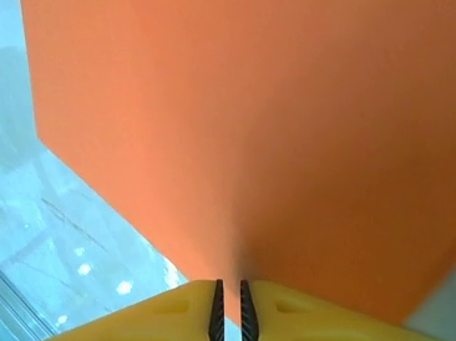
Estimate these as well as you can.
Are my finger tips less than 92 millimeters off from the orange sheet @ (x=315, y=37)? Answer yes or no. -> yes
